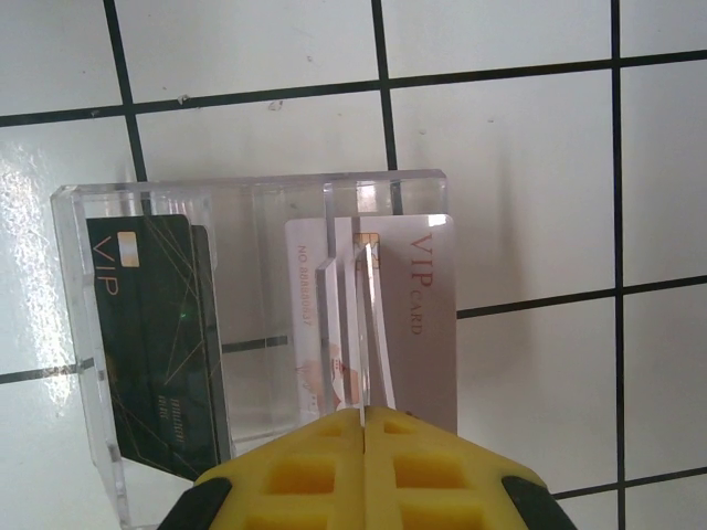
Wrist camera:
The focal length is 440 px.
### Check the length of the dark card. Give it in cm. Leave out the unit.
8.7

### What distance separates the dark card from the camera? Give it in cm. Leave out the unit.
13.5

